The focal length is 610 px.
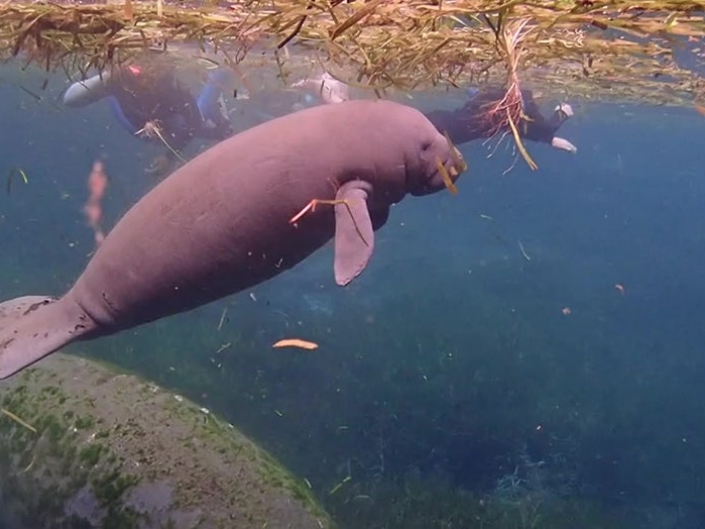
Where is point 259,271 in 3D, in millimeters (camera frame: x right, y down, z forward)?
(-773, 54, 5078)

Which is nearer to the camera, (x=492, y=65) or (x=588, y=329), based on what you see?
(x=492, y=65)

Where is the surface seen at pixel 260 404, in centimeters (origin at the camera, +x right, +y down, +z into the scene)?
(-163, 248, 1085)

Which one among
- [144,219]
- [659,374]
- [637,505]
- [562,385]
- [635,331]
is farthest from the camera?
[635,331]

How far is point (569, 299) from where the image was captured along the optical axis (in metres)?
22.4

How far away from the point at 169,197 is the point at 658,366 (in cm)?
1771

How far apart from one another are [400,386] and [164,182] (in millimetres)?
8471

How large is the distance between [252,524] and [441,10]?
463 centimetres

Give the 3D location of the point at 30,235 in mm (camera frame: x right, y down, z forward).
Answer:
(-11237, -1006, 21183)

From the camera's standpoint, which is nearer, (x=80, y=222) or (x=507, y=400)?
(x=507, y=400)

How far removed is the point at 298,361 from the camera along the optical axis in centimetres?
1249

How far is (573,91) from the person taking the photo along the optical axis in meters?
20.0

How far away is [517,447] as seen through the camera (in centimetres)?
1139

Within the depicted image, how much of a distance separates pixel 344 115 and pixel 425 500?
6808mm

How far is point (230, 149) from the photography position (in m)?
4.75

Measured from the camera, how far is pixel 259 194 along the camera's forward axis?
178 inches

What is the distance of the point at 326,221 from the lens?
4802 mm

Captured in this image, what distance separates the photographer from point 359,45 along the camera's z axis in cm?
689

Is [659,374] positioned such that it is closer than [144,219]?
No

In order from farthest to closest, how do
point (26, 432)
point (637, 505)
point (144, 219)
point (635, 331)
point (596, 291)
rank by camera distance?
1. point (596, 291)
2. point (635, 331)
3. point (637, 505)
4. point (26, 432)
5. point (144, 219)

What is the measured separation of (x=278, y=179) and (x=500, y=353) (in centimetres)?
1220

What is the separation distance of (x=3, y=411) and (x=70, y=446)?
122 centimetres

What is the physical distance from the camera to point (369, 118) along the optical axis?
4.73 m
